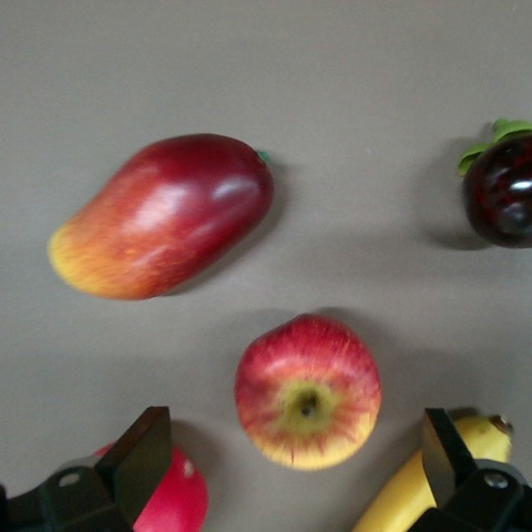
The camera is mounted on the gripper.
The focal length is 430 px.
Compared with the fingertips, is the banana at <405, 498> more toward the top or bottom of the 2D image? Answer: bottom
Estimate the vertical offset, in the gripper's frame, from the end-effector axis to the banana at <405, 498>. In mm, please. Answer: down: 65 millimetres
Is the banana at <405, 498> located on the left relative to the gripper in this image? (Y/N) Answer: N
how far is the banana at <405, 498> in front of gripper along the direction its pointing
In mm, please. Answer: 60 millimetres
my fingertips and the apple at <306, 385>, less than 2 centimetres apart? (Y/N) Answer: N
